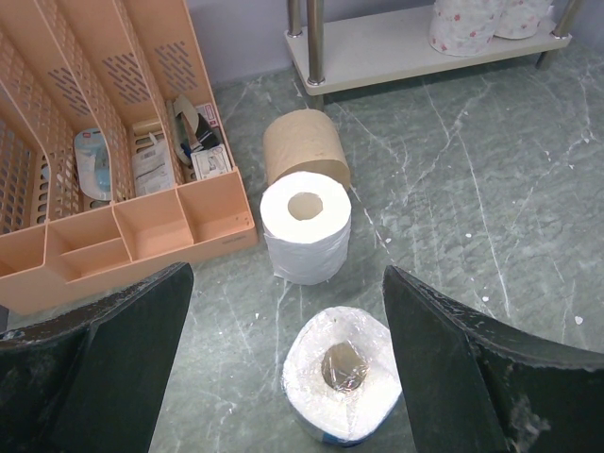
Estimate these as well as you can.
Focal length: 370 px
How far away does the blue-wrapped roll at column 343, row 387 sit from the point where this was shot (cm)? No need to be exact. -> From the viewpoint of this photo, the blue-wrapped roll at column 343, row 387 is 31 centimeters away.
How far away does the tan-brown roll at column 302, row 146 sit from the point where this was shot (cm)? No need to be exact. -> From the viewpoint of this photo, the tan-brown roll at column 302, row 146 is 48 centimeters away.
How far away does the white roll at column 305, row 226 sit from the point where this was shot (cm)? No need to be exact. -> From the viewpoint of this photo, the white roll at column 305, row 226 is 41 centimeters away.
What would you say the width of the blue-wrapped roll at column 343, row 387 is (cm)? No need to be exact. -> The blue-wrapped roll at column 343, row 387 has a width of 10 centimeters.
What's the distance between the tan-brown roll at column 302, row 146 and the blue-wrapped roll at column 343, row 387 (cm)? No need to be exact. -> The Euclidean distance from the tan-brown roll at column 302, row 146 to the blue-wrapped roll at column 343, row 387 measures 30 centimeters.
